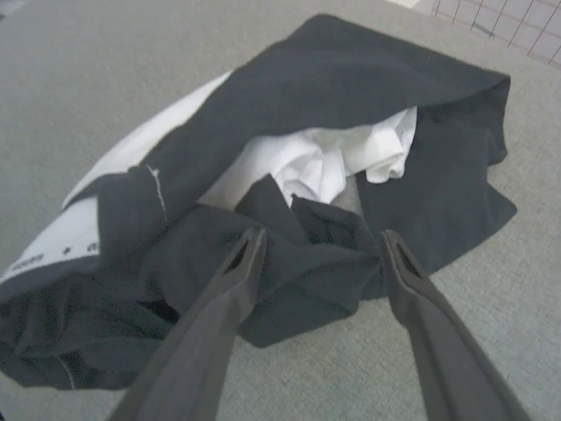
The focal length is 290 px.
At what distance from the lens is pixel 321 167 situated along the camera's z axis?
0.162m

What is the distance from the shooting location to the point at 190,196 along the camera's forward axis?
126 millimetres

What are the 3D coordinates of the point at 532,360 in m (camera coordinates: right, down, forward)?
(0.127, 0.076, 0.129)

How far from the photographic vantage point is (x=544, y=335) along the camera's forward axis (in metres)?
0.132

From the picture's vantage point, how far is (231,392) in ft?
0.501

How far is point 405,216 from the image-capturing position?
165 mm

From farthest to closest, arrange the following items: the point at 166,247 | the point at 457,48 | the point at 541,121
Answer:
1. the point at 457,48
2. the point at 541,121
3. the point at 166,247

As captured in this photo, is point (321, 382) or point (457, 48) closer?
point (321, 382)

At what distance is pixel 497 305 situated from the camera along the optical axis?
0.466ft

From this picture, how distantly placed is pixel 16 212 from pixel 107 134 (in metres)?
0.090

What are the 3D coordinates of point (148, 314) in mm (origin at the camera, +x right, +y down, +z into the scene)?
(-63, 50, 143)

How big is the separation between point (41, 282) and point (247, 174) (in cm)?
9.8

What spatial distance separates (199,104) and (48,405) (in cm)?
19.7

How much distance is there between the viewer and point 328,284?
12.7 cm

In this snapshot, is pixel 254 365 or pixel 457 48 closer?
pixel 254 365

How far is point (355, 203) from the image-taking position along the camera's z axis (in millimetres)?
182

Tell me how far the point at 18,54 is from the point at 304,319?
0.418m

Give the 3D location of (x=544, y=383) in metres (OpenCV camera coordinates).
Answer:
(0.130, 0.086, 0.124)

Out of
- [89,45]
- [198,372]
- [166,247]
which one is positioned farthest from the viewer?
[89,45]

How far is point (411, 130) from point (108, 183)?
16.8cm

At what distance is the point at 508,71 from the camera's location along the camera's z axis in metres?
0.218

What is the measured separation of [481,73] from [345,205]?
0.426ft

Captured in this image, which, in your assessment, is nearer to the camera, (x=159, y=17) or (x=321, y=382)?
(x=321, y=382)
